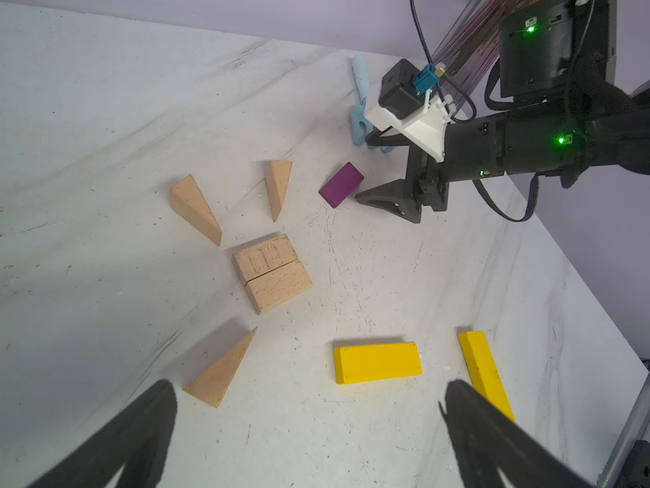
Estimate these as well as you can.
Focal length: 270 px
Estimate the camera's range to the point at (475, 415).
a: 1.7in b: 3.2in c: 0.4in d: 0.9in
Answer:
b
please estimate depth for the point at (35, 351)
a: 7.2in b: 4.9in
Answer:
a
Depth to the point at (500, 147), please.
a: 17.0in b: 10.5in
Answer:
b
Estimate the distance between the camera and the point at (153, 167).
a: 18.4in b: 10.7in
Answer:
b
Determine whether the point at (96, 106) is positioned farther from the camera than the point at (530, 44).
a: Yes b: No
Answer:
a
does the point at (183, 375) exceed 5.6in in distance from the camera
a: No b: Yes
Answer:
b
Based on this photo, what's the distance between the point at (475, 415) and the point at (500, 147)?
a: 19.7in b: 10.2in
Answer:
b
